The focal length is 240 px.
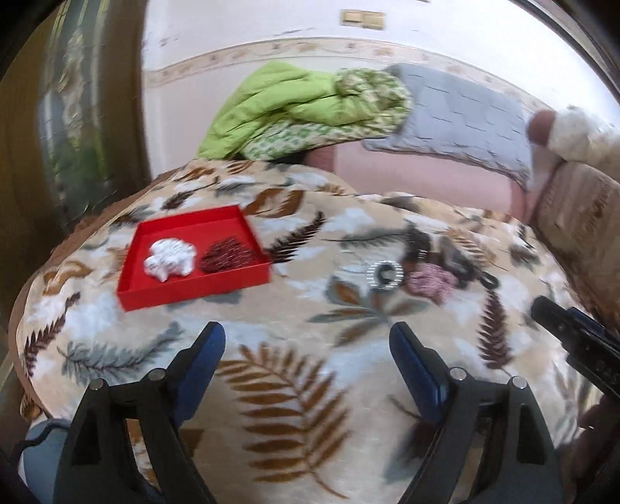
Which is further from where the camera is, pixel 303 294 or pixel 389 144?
pixel 389 144

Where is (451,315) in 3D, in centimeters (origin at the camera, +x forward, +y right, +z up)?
(30.5, 21.5, -8.2)

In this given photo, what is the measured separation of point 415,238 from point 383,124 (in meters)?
0.380

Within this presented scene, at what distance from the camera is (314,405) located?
0.651ft

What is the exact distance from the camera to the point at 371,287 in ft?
1.160

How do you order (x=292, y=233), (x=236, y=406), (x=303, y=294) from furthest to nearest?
(x=292, y=233)
(x=303, y=294)
(x=236, y=406)

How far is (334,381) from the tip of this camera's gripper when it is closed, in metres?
0.128

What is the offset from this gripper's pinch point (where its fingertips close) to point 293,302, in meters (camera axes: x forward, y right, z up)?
(0.191, -0.020, -0.023)

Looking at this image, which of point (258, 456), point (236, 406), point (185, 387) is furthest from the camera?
point (236, 406)

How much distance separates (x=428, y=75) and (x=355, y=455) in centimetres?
97.2

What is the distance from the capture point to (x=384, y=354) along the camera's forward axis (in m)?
0.238

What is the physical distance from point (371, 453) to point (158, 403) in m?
0.189

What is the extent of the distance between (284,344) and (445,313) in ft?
0.781

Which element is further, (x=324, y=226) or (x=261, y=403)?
(x=324, y=226)

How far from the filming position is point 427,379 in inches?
2.79

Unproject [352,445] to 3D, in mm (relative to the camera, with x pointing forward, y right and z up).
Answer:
(162, 39, -163)

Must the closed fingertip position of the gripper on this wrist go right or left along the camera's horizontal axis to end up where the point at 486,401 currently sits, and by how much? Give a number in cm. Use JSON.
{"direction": "right", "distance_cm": 6.0}

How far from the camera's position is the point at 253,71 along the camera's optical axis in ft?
2.428

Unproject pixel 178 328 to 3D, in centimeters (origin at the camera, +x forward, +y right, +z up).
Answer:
(25.2, -15.9, -8.3)

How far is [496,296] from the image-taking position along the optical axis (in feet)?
1.099

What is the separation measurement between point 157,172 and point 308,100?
2.936 ft

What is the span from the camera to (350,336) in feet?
0.894

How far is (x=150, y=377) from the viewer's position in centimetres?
6.7

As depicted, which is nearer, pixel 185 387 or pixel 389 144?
pixel 185 387

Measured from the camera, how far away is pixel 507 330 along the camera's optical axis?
26.5 cm

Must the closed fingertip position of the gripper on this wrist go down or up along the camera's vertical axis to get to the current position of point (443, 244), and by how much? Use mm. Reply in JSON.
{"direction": "up", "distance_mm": 64}

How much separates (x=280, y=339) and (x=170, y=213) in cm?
47.7
